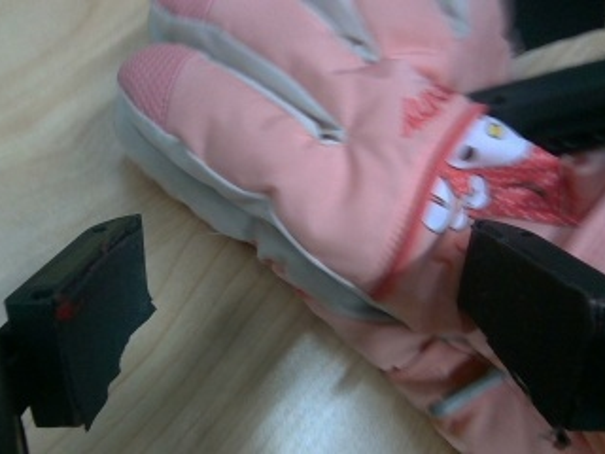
1. Who's closer to the camera, the pink glove at (320, 161) or the surface at (186, 345)? Answer in a sentence.
Between the pink glove at (320, 161) and the surface at (186, 345), the lens is nearest to the pink glove at (320, 161).
2. quick check: the surface at (214, 339) or the surface at (363, 305) closer to cam? Answer in a sentence.
Looking at the surface at (214, 339) and the surface at (363, 305), what sits nearer the lens is the surface at (363, 305).
3. Work out how far the surface at (154, 21) is from the camera's viewpoint. Answer in a sentence.
The camera sees the surface at (154, 21) at a depth of 103 millimeters.
4. Is the surface at (14, 286) less than 300 millimeters out from the lens? Reply YES or NO.
YES
5. Distance of the pink glove at (320, 161) relative to the surface at (154, 21)? Answer in a sentence.
Between the surface at (154, 21) and the pink glove at (320, 161), the distance is 58 millimeters.
6. How far does the surface at (51, 165) lie from the point of view of this shot? Answer in a sentence.
Looking through the camera, the surface at (51, 165) is about 130 millimeters away.
7. How far is the surface at (101, 386) from where the picture was taken? Answer in a sentence.
The surface at (101, 386) is at a depth of 72 millimeters.
